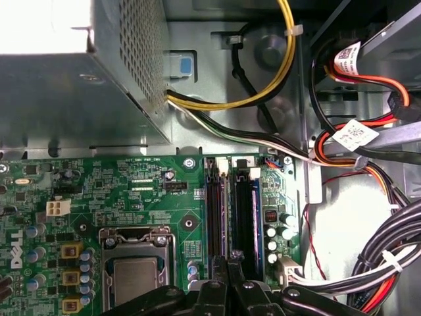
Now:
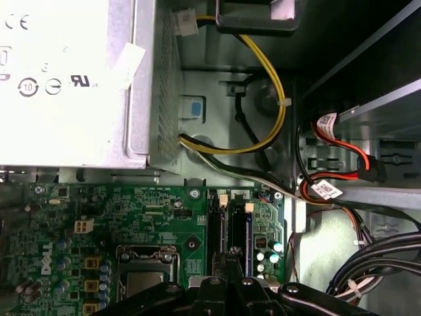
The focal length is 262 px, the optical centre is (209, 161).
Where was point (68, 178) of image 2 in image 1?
[39, 154]
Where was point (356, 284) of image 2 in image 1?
[394, 255]
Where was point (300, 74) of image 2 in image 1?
[306, 18]
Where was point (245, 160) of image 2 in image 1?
[246, 123]
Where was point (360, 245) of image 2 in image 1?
[392, 210]
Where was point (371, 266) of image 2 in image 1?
[410, 233]
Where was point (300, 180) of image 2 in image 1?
[314, 140]
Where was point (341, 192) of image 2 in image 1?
[376, 134]
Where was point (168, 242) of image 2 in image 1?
[161, 222]
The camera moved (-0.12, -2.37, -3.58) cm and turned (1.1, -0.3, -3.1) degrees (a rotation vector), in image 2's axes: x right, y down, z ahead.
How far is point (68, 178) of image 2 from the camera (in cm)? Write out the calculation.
In image 1: (39, 154)
Lens distortion: small
Corrected for the turn = (39, 154) rotated by (-1.1, 0.3, 3.1) degrees = (42, 150)
Disparity in y = 150 − 178 = -28 px
Pixels from centre = 150 − 161 = -11 px
Depth = (focal length × move down − pixels from centre × move ahead) ÷ disparity = (262 × (-2.37) − (-11) × (-3.58)) ÷ (-28) = (-620.94 − 39.38) ÷ (-28) = -660.32 ÷ (-28) = 23.6 cm
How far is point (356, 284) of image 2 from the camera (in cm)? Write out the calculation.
In image 1: (394, 255)
Lens distortion: small
Corrected for the turn = (394, 255) rotated by (-1.1, 0.3, 3.1) degrees = (392, 271)
Disparity in x = 392 − 356 = 36 px
Pixels from centre = 392 − 209 = 183 px
Depth = (focal length × move right − pixels from centre × move ahead) ÷ disparity = (262 × (-0.12) − 183 × (-3.58)) ÷ 36 = (-31.44 − (-655.14)) ÷ 36 = 623.7 ÷ 36 = 17.3 cm
